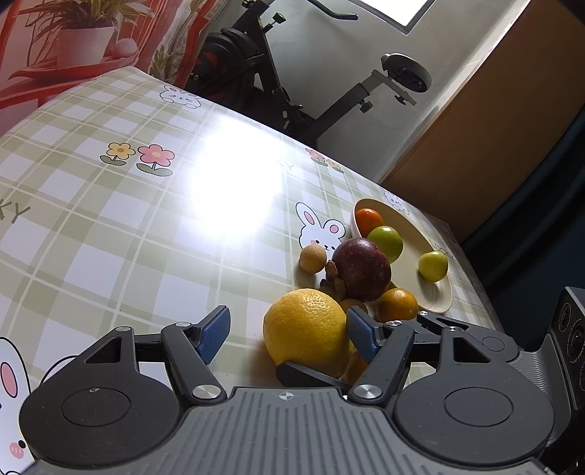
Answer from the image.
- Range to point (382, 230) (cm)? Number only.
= 29.9
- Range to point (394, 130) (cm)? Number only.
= 118.5
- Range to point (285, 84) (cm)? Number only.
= 119.0
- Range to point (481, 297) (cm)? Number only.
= 48.3
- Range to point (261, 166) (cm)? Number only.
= 33.8
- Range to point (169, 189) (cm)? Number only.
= 22.8
